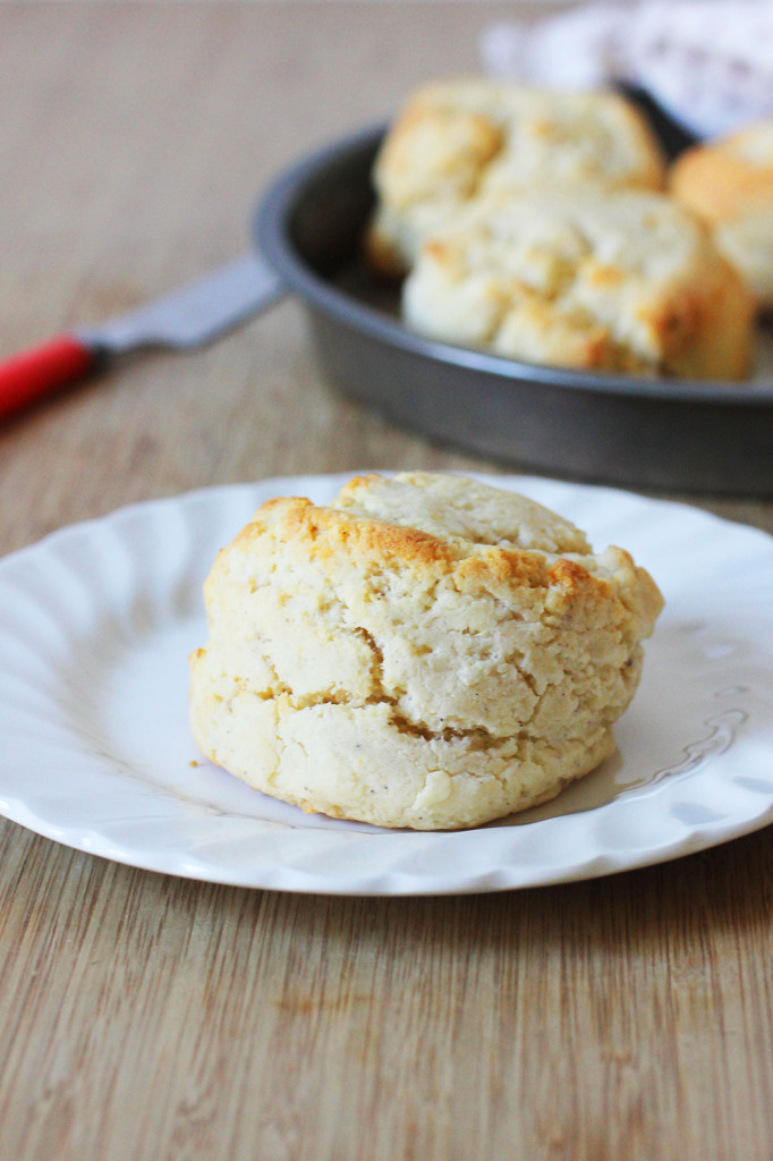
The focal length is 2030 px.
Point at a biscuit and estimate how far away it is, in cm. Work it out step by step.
Position in the image: (417, 654)
Edge pixels: (194, 668), (650, 629)
Span in the image = sqrt((650 - 194)^2 + (668 - 629)^2) = 458 px
True span ≈ 7.8 cm
Depth = focal length * true span / span in the image = 2030 * 7.8 / 458 = 34.6 cm
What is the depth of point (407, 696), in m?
0.342
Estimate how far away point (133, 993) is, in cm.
32.2
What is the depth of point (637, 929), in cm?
33.2
